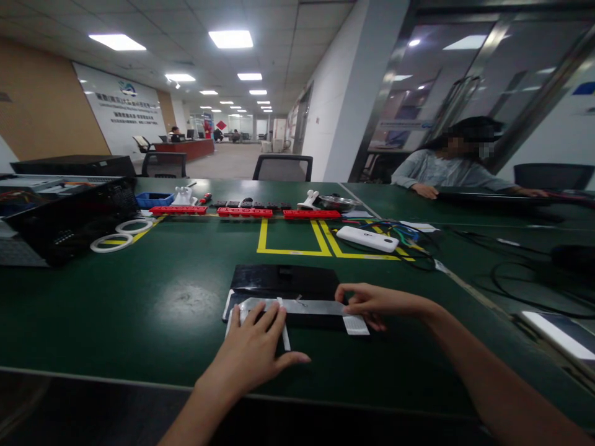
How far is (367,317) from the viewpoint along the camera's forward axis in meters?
0.361

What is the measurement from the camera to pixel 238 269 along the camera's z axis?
16.85 inches

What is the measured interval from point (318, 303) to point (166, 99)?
889.7cm

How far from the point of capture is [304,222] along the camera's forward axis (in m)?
0.721

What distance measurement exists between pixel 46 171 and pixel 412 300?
4.698 feet

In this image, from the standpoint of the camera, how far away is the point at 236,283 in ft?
1.276

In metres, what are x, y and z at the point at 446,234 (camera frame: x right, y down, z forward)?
(0.438, 0.045, 0.723)

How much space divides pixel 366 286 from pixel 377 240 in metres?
0.261

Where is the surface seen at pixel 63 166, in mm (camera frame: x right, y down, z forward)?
(-1095, -357, 721)

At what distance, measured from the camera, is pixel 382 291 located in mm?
346

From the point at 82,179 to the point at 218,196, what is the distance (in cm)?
305.2

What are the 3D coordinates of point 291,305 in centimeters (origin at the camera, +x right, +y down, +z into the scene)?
(-1.3, 19.6, 36.3)

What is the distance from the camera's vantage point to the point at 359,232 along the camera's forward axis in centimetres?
62.5

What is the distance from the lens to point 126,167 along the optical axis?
3.517 ft

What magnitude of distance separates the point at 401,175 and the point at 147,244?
1.463m

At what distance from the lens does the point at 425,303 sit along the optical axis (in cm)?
32.2

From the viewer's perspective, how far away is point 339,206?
0.813 meters
